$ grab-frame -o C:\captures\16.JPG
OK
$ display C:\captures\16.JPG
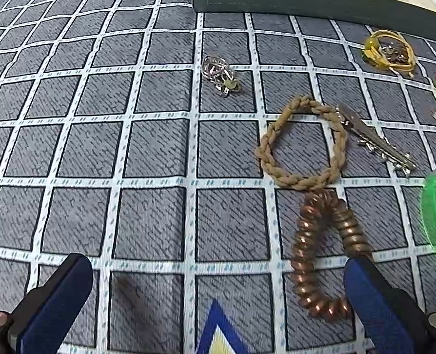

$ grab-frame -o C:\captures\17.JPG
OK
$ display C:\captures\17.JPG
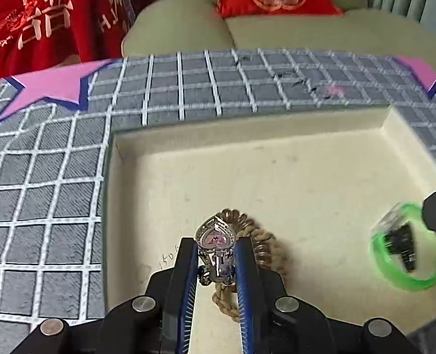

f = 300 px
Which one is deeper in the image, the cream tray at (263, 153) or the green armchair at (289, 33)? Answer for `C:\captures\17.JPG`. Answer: green armchair
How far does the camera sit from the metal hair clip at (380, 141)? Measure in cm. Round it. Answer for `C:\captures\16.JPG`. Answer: 16
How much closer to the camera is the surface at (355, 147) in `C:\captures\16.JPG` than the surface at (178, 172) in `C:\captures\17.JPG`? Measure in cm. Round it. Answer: 9
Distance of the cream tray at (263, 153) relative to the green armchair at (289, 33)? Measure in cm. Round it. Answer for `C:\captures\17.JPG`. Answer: 59
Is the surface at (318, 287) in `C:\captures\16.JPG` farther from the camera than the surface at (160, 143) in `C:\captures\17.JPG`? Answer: No.
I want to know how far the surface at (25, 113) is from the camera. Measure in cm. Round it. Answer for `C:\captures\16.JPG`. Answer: 17
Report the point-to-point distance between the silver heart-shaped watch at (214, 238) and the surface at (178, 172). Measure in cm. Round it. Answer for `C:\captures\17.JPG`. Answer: 14
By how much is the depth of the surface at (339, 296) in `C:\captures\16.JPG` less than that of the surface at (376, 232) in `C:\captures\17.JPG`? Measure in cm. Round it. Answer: 8
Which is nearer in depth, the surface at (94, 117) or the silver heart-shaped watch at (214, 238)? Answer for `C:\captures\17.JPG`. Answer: silver heart-shaped watch at (214, 238)
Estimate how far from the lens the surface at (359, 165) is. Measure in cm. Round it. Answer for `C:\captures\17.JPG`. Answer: 27
